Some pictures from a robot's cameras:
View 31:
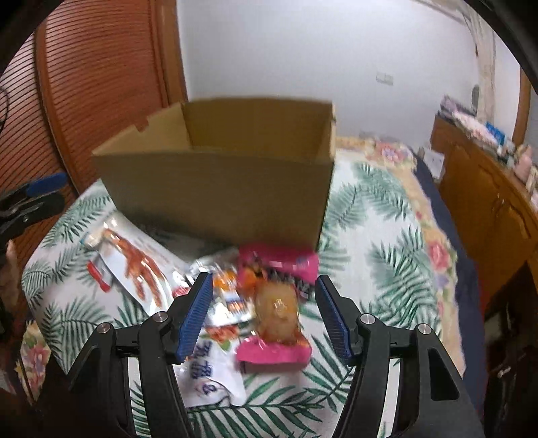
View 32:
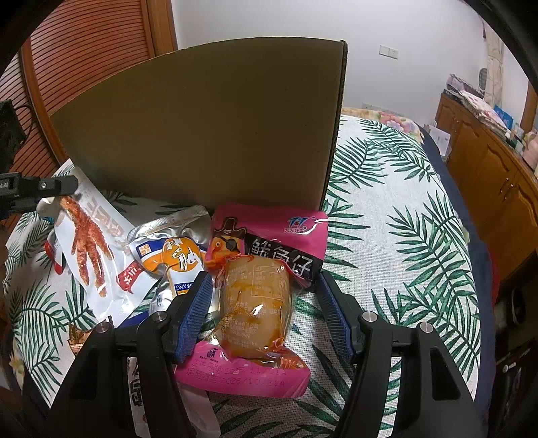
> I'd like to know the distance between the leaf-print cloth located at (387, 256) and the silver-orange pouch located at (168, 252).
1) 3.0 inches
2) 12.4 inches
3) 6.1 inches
3)
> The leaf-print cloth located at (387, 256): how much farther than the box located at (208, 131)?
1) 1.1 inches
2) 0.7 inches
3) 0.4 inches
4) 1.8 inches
1)
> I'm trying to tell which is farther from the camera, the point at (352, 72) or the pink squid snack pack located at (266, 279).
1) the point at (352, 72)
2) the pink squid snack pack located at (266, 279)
1)
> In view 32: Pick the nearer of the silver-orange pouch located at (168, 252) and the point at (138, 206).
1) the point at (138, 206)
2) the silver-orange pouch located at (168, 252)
2)
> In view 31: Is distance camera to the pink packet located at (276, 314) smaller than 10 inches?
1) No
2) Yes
2)
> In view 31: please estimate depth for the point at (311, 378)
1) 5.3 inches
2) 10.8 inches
1)
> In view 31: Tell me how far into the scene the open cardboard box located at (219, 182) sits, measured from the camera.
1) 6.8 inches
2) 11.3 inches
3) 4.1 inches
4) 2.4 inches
1)
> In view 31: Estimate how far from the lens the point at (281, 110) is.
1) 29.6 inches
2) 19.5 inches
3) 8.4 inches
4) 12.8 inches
4)
